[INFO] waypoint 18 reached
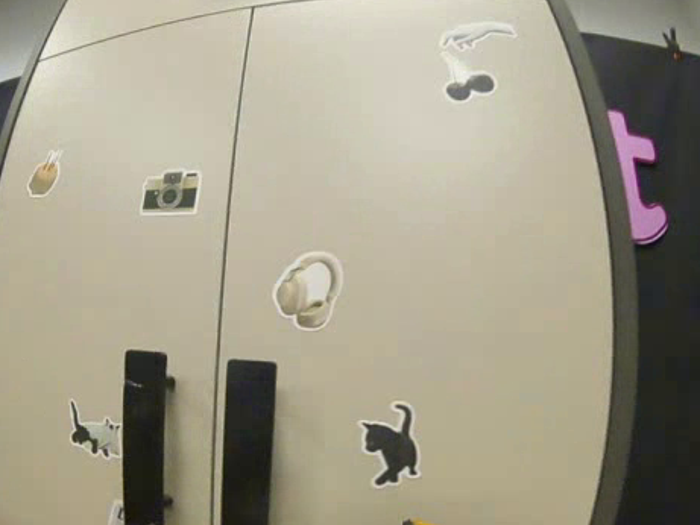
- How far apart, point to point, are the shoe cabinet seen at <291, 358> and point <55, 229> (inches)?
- 9.6 in.
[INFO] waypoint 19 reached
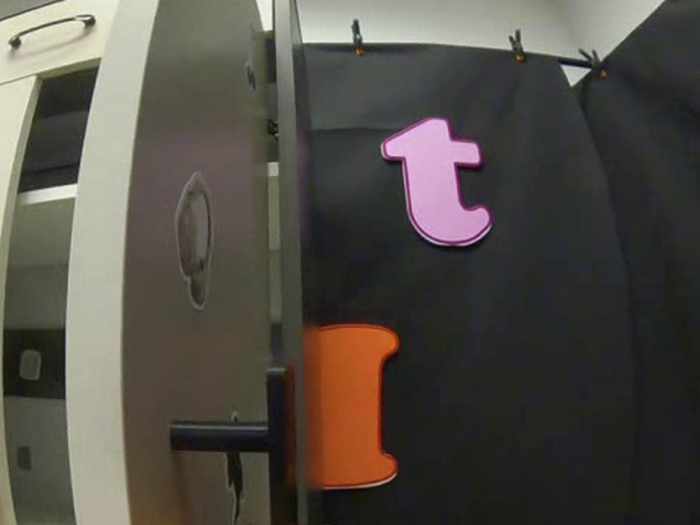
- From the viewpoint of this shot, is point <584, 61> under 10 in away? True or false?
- False.
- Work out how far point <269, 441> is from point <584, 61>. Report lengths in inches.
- 34.1 in.
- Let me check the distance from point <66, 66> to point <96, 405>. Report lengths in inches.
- 11.7 in.
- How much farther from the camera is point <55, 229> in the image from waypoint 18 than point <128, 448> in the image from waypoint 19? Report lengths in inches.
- 11.0 in.
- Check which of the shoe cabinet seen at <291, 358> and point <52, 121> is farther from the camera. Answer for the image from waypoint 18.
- Point <52, 121>.
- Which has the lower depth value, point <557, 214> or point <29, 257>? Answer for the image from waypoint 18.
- Point <557, 214>.
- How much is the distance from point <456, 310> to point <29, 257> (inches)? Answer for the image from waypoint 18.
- 14.0 in.
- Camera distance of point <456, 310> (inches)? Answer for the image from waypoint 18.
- 11.9 in.
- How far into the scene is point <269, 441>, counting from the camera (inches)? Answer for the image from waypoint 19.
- 4.3 in.
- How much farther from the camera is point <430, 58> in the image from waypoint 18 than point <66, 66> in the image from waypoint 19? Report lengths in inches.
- 3.3 in.
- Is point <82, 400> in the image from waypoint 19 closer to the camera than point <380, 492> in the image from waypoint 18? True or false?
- True.
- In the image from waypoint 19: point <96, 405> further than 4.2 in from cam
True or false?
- False.
